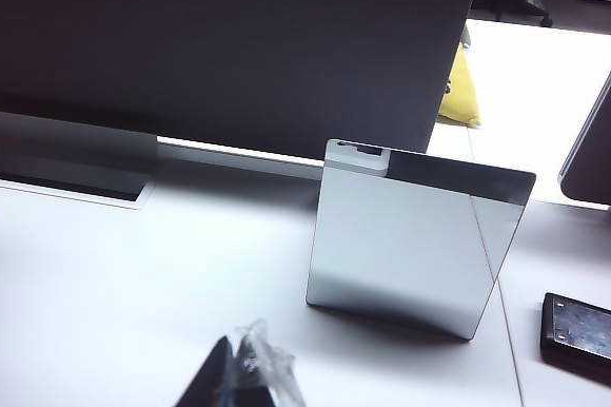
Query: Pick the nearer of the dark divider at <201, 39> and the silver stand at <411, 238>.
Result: The silver stand, it seems.
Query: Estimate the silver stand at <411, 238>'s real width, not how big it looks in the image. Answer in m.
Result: About 0.199 m across.
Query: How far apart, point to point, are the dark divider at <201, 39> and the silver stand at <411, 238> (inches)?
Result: roughly 15.7 in
